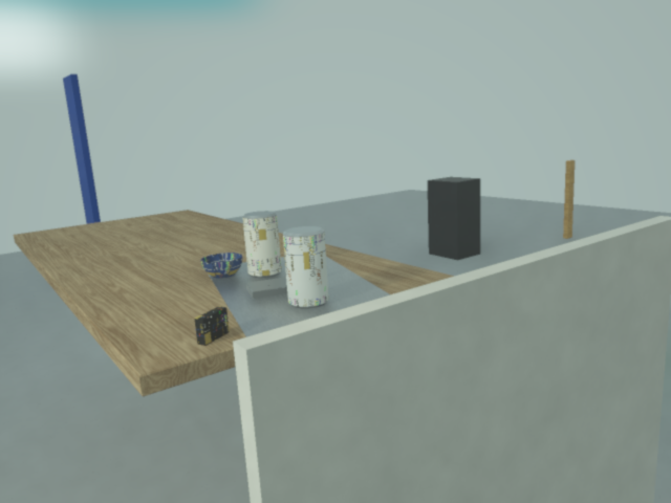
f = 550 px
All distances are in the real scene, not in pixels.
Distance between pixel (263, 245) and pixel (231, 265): 7.8 cm
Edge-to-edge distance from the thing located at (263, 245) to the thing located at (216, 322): 27.5 cm
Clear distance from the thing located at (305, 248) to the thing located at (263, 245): 15.5 cm
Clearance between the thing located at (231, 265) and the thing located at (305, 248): 20.1 cm
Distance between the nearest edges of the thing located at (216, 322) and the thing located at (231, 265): 27.9 cm
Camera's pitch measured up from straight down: 77 deg
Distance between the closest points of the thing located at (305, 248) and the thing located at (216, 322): 12.5 cm
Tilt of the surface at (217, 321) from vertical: 0 deg
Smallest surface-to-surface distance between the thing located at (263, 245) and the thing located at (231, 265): 1.1 cm
